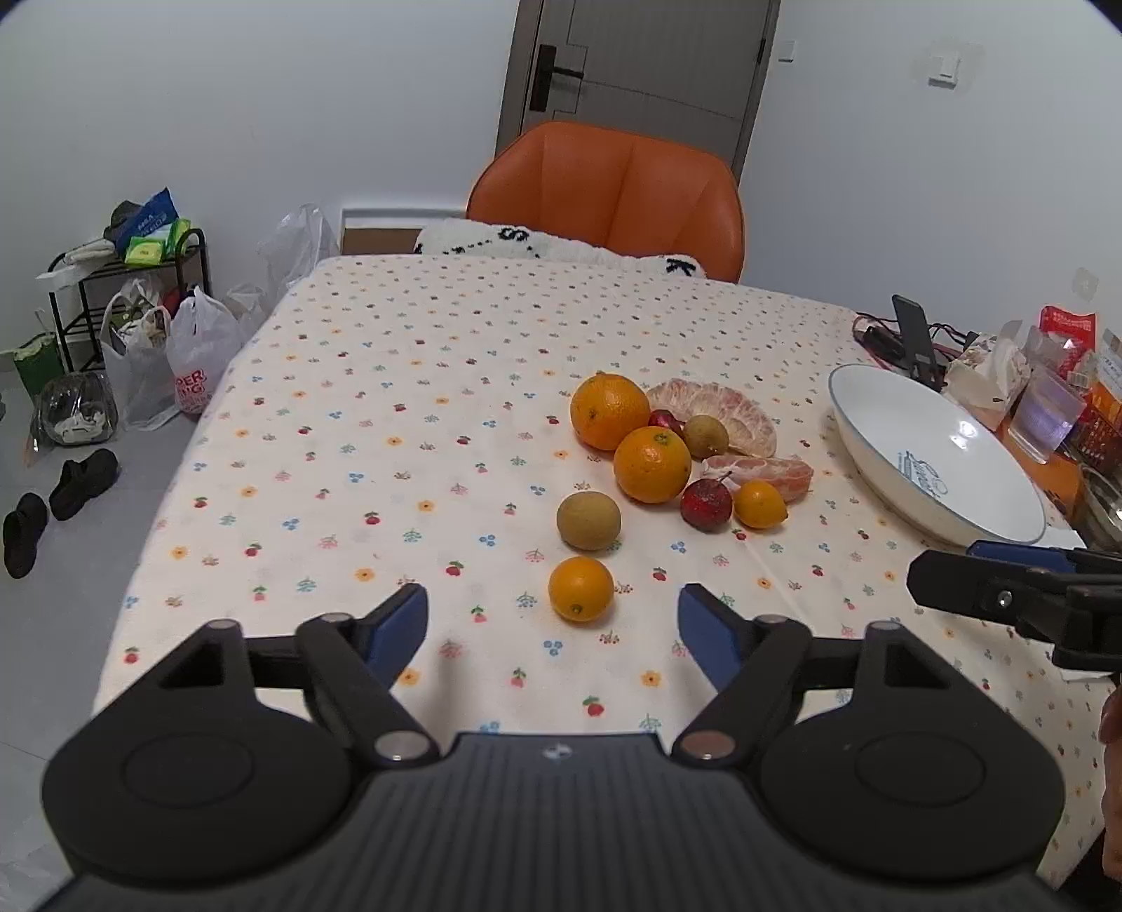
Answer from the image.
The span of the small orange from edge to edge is 1.0 inches.
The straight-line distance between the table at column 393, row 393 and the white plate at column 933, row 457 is 16.2 inches.
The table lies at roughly 11.9 inches from the camera.
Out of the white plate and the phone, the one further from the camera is the phone.
